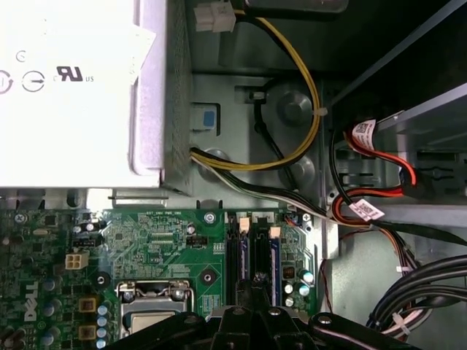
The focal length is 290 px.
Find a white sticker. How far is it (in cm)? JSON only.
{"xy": [362, 133], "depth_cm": 17.0}
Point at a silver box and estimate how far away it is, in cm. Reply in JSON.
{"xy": [104, 131], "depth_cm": 7.3}
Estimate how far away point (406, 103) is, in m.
0.147
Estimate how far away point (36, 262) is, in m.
0.200
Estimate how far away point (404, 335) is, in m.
0.163
